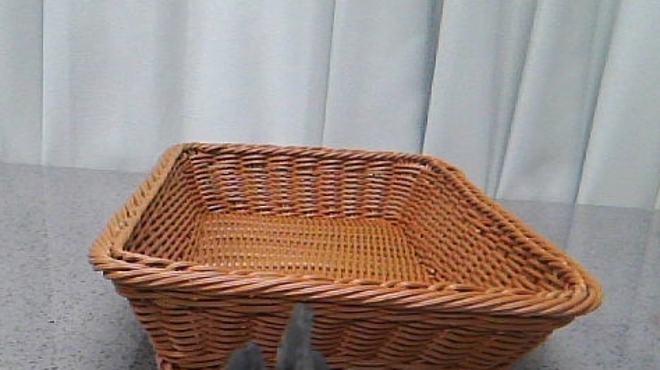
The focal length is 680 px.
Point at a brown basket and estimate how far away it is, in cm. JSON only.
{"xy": [430, 288], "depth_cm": 30.5}
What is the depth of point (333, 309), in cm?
30.1
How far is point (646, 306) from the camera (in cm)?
49.5
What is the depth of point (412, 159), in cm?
60.5
